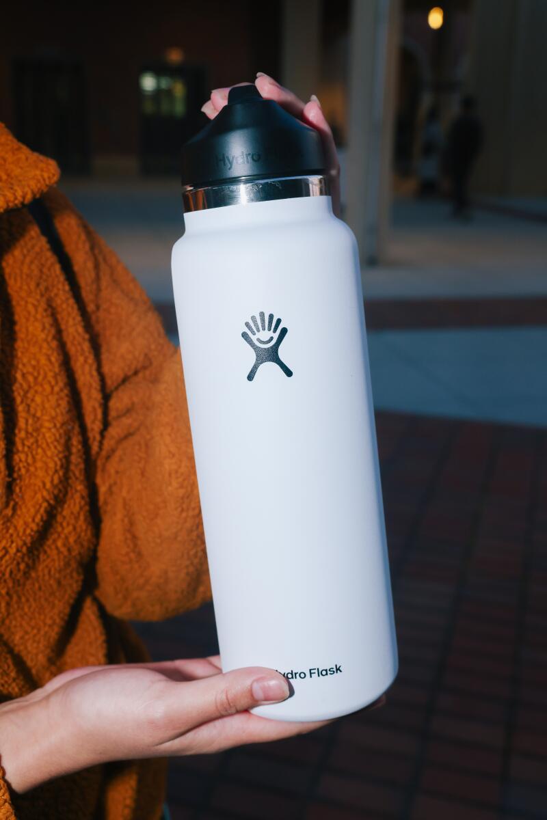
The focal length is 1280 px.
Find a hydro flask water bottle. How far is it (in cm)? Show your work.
Position in the image: (280, 415)
Opposite edges: (241, 90), (320, 715)
Span in the image = sqrt((320 - 241)^2 + (715 - 90)^2) = 630 px
Real span ≈ 29.7 cm
Distance from the camera = focal length * real span / span in the image = 1280 * 29.7 / 630 = 60.3 cm
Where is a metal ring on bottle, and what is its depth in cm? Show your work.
Position in the image: (253, 192)
Opposite edges: (182, 198), (328, 184)
Span in the image = sqrt((328 - 182)^2 + (198 - 184)^2) = 147 px
Real span ≈ 6.8 cm
Distance from the camera = focal length * real span / span in the image = 1280 * 6.8 / 147 = 59.2 cm
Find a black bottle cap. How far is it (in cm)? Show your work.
Position in the image: (251, 143)
Opposite edges: (182, 152), (318, 135)
Span in the image = sqrt((318 - 182)^2 + (152 - 135)^2) = 137 px
Real span ≈ 6.4 cm
Distance from the camera = focal length * real span / span in the image = 1280 * 6.4 / 137 = 59.8 cm
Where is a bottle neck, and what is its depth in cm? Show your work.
Position in the image: (259, 214)
Opposite edges: (185, 223), (331, 205)
Span in the image = sqrt((331 - 185)^2 + (223 - 205)^2) = 147 px
Real span ≈ 6.8 cm
Distance from the camera = focal length * real span / span in the image = 1280 * 6.8 / 147 = 59.2 cm
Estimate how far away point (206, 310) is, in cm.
60.0
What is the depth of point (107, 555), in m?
0.742
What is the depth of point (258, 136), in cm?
59.3
